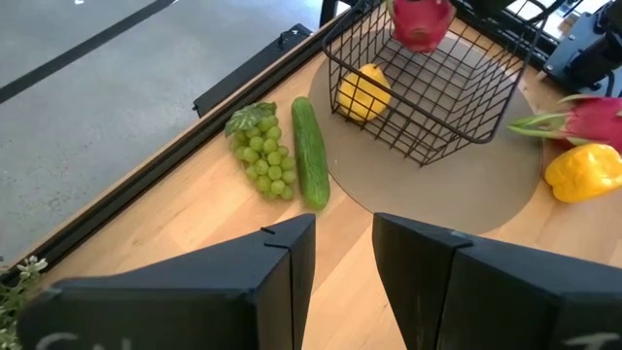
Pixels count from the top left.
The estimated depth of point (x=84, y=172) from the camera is 1.182m.
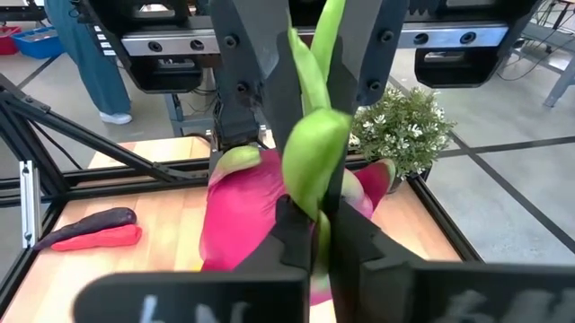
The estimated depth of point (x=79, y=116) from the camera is 2.248m.
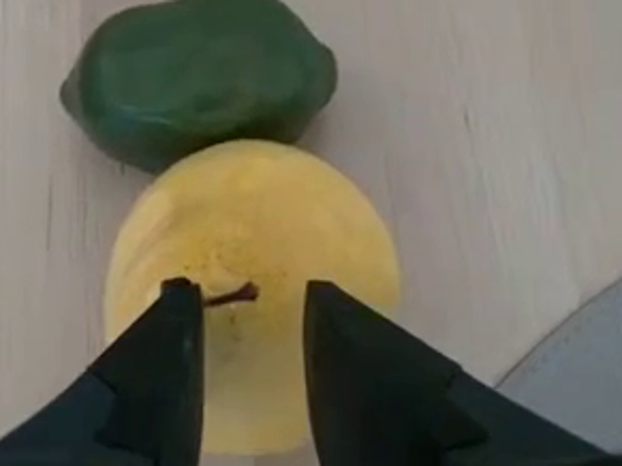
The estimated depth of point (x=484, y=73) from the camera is 0.218m.
